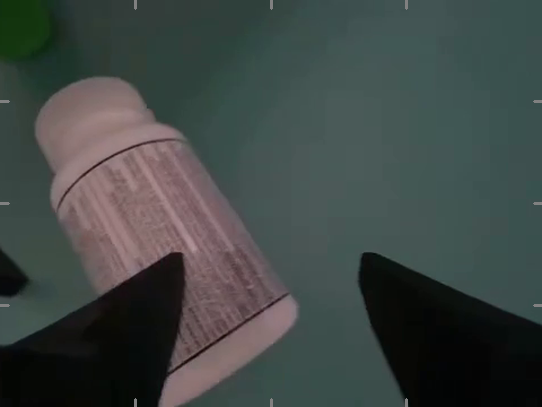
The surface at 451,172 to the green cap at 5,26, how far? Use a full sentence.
The segment joining the surface at 451,172 and the green cap at 5,26 has a length of 26.1 centimeters.
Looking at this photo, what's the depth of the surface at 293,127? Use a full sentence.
From where the picture was taken, the surface at 293,127 is about 21.1 centimeters away.
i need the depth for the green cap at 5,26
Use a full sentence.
By my estimate, the green cap at 5,26 is 19.4 centimeters from the camera.
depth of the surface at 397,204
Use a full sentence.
The range from the camera to the surface at 397,204 is 19.9 centimeters.
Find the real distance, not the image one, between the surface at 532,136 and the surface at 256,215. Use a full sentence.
The estimated distance from the surface at 256,215 to the surface at 532,136 is 15.8 centimeters.
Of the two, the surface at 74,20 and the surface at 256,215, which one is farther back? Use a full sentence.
Between the surface at 74,20 and the surface at 256,215, the object deeper in the scene is the surface at 74,20.
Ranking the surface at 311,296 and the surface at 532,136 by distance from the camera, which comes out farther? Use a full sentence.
Of the surface at 311,296 and the surface at 532,136, the one with the larger depth is the surface at 532,136.
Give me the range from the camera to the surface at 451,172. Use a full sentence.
Seen from the camera, the surface at 451,172 lies at a depth of 20.5 centimeters.
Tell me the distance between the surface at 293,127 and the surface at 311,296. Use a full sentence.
Taking depth into account, the surface at 293,127 and the surface at 311,296 are 9.4 centimeters apart.
